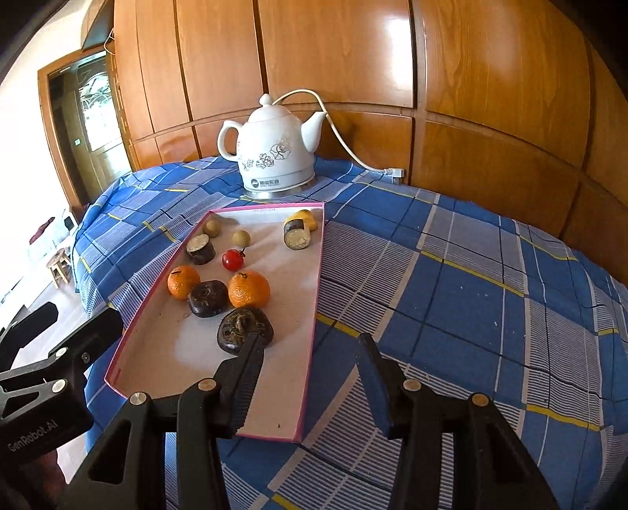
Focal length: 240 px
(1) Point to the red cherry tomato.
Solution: (232, 259)
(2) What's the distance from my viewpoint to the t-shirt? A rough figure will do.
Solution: t-shirt not found
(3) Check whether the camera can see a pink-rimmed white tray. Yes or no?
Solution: yes
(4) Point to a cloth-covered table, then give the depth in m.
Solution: (451, 298), 0.24 meters
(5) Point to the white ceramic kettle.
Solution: (275, 157)
